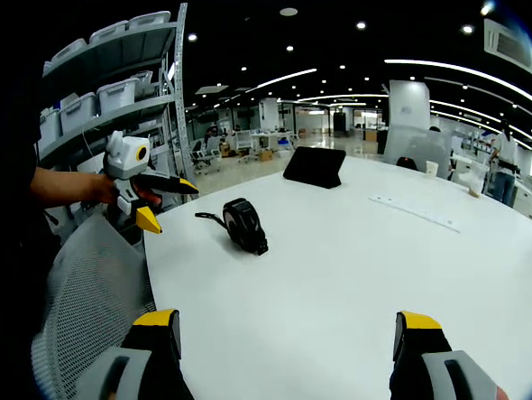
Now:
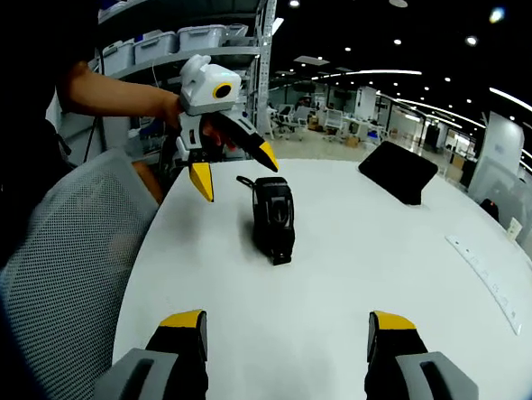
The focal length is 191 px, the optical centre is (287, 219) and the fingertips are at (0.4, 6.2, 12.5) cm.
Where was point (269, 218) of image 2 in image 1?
[245, 225]
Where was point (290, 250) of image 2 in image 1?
[266, 242]
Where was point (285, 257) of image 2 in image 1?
[265, 247]
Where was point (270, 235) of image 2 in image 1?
[250, 236]
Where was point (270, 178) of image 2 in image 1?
[235, 200]
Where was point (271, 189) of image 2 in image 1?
[239, 206]
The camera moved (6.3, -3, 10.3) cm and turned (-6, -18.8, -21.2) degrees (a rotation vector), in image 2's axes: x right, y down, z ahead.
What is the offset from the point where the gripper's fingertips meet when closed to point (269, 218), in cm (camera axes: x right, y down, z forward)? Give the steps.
Match in image 1: (245, 225)
Lens distortion: small
With the camera's turn undone = (245, 225) rotated by (6, 18.8, 21.2) degrees = (311, 201)
Disparity in x = 311 - 269 = 42 px
Pixels from centre = 311 - 287 = 24 px
Depth = (focal length · move right - pixels from centre · move ahead) / disparity = (191 · 6.3 - 24 · 10.3) / 42 = (1203.3 - 247.2) / 42 = 956.1 / 42 = 22.8 cm
Right of the camera = (x - centre x) · depth / focal length = (269 - 287) · 22.8 / 191 = -2.1 cm
Down from the camera = (y - centre y) · depth / focal length = (218 - 219) · 22.8 / 191 = -0.1 cm
From the fingertips = (right, down, depth) - fingertips = (-2.1, -0.1, 22.8) - (0.4, 6.2, 12.5) = (-2.5, -6.3, 10.3) cm
Between the fingers? no
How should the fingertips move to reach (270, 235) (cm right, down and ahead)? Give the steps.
Match in image 1: (250, 236)
Lens distortion: small
With the camera's turn undone = (250, 236) rotated by (6, 18.8, 21.2) degrees = (312, 213)
Disparity in x = 312 - 270 = 42 px
Pixels from centre = 312 - 287 = 25 px
Depth = (focal length · move right - pixels from centre · move ahead) / disparity = (191 · 6.3 - 25 · 10.3) / 42 = (1203.3 - 257.5) / 42 = 945.8 / 42 = 22.5 cm
Right of the camera = (x - centre x) · depth / focal length = (270 - 287) · 22.5 / 191 = -2.0 cm
Down from the camera = (y - centre y) · depth / focal length = (235 - 219) · 22.5 / 191 = 1.9 cm
From the fingertips = (right, down, depth) - fingertips = (-2.0, 1.9, 22.5) - (0.4, 6.2, 12.5) = (-2.4, -4.3, 10.0) cm
Between the fingers? no
